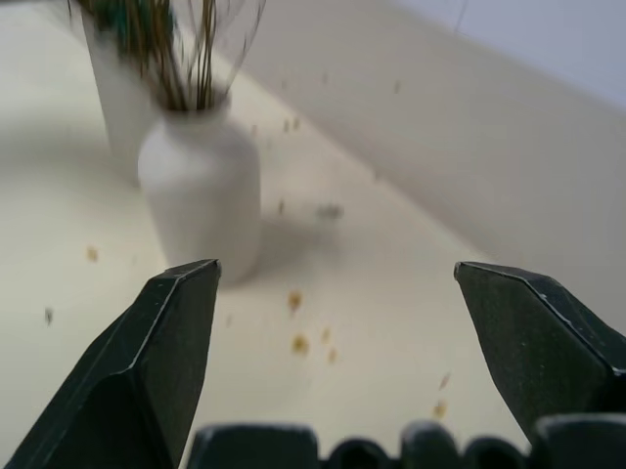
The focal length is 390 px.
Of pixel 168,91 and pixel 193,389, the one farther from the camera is pixel 168,91.
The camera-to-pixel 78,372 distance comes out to 5.8 cm.
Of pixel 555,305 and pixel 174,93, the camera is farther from pixel 174,93.
